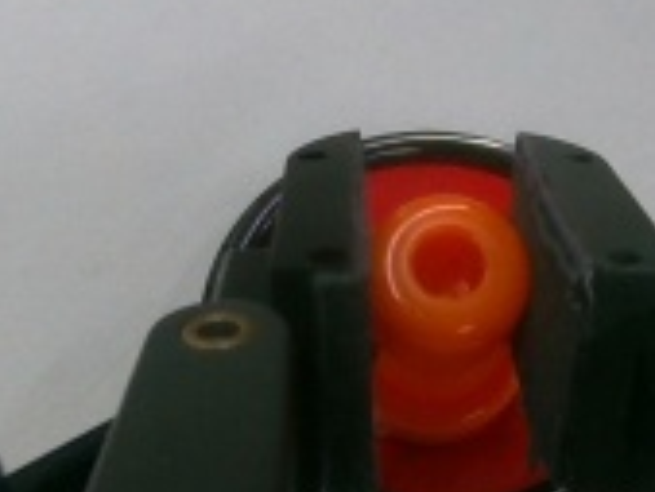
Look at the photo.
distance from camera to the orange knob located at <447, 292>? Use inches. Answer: roughly 3.9 in
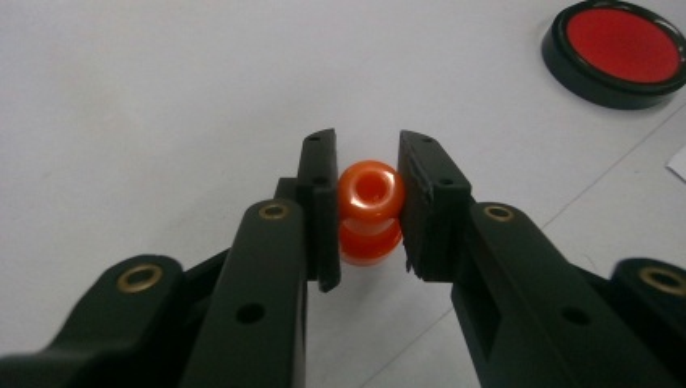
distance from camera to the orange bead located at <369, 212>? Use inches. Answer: roughly 4.0 in
